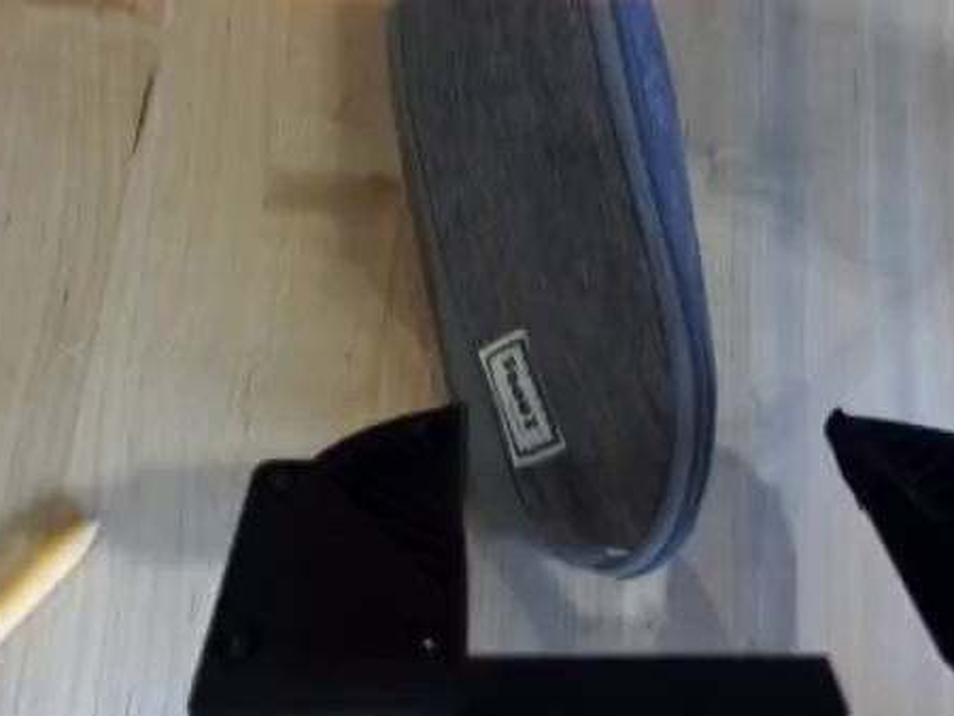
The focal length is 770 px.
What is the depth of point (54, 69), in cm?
27.2
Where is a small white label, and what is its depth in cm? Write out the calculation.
Pixel: (534, 438)
Endpoints: (499, 341), (540, 460)
Size in pixels = √((540 − 499)² + (460 − 341)²) = 126 px
True size ≈ 3.7 cm
Distance = focal length × true size / size in pixels = 770 × 3.7 / 126 = 22.6 cm
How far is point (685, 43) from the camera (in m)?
0.32
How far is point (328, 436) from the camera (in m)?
0.26
